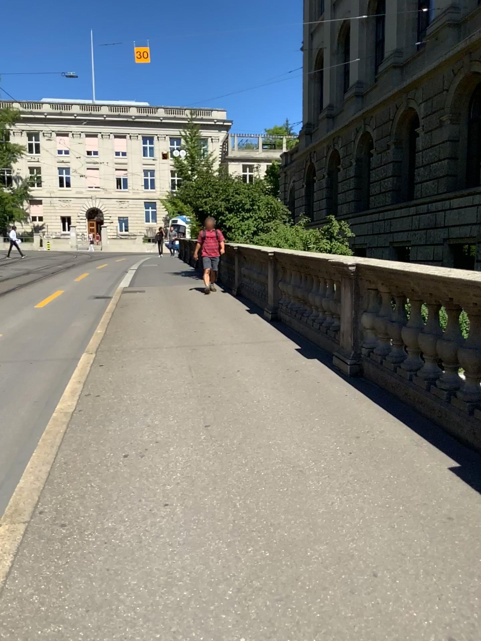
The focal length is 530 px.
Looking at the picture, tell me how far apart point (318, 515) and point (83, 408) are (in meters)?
2.35

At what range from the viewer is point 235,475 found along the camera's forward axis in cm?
310

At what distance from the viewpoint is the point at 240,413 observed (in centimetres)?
412

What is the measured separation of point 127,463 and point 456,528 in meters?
1.88

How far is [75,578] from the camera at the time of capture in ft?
7.23

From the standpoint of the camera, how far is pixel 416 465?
10.2ft

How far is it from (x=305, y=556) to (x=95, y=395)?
2.75m

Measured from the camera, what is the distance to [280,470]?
3146 mm

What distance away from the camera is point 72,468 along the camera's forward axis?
324cm

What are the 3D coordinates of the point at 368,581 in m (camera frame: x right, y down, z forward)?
(0.51, 1.05, 2.14)

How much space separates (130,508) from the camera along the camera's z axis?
2.75 metres

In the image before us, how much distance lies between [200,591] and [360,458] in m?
1.46

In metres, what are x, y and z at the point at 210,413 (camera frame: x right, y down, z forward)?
(-0.24, 0.73, 4.12)

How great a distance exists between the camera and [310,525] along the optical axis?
2.55 metres

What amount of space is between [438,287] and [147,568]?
2571 millimetres

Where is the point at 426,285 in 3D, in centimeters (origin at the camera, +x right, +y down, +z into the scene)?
(131, -24, 378)

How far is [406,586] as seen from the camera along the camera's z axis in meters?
2.10

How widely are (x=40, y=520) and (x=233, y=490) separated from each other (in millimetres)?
997
